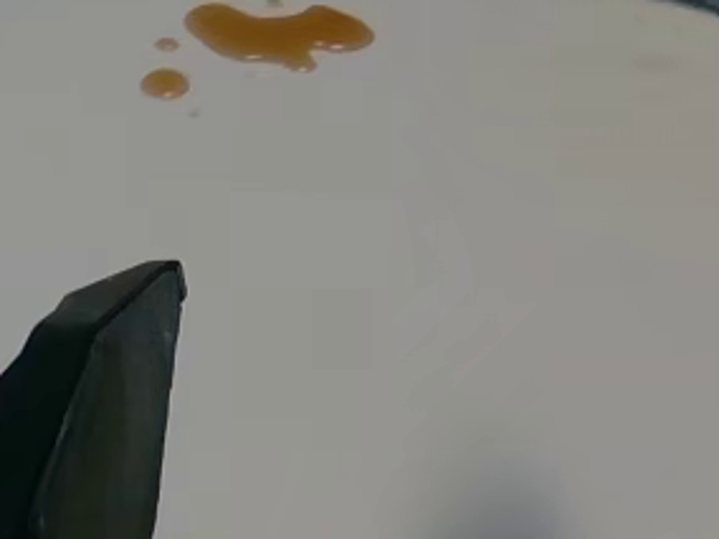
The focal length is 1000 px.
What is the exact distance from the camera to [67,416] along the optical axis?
3.47 inches

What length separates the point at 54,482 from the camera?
3.26 inches

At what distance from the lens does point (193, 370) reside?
204 millimetres

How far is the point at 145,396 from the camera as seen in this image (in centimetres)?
10.9

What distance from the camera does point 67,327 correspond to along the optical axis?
0.327 feet

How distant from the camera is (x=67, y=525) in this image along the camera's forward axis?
0.278ft

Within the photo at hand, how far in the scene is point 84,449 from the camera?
9.1 centimetres
